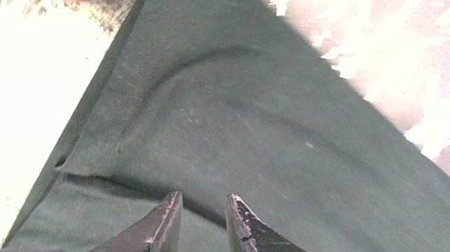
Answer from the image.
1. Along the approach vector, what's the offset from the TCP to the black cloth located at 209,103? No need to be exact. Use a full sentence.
The forward offset of the black cloth located at 209,103 from the gripper's fingertips along the tool axis is 8 cm.
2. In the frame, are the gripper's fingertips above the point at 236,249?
Yes.
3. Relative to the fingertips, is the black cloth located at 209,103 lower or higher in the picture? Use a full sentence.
In the picture, the black cloth located at 209,103 appears higher than the fingertips.
